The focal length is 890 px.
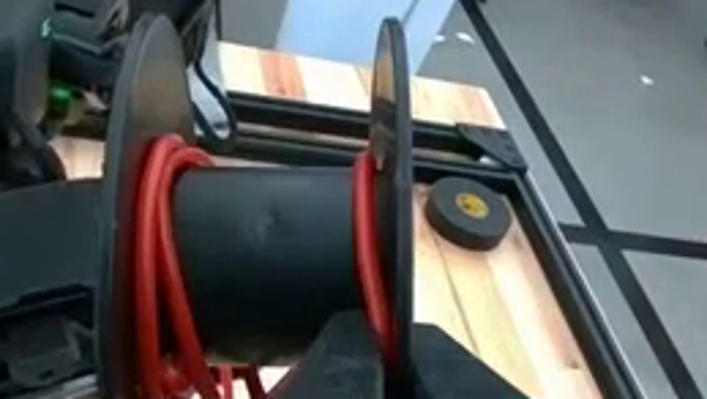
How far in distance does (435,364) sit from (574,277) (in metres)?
0.71

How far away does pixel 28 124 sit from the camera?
278mm

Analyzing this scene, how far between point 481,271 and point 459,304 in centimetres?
5.4

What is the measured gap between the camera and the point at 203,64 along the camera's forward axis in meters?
0.80

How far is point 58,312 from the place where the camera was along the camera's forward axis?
0.28 metres

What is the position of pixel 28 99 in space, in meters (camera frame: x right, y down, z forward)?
(-0.102, -0.031, 0.273)

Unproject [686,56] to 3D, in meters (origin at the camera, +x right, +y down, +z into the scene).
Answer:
(1.236, -0.534, 3.361)

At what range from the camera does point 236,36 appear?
93.26 inches

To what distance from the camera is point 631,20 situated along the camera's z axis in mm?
3475

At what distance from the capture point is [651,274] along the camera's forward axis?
2.23 meters

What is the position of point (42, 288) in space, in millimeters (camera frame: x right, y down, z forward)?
(-92, 26, 255)

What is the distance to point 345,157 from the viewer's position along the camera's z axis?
2.617ft

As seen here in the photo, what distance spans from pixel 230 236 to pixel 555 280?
0.69 m

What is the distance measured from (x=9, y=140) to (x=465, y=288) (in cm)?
51.3

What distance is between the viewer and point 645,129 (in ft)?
9.24

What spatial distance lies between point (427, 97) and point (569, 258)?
0.24m

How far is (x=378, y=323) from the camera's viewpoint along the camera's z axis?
4.09 inches

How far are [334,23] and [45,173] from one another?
5.568 ft
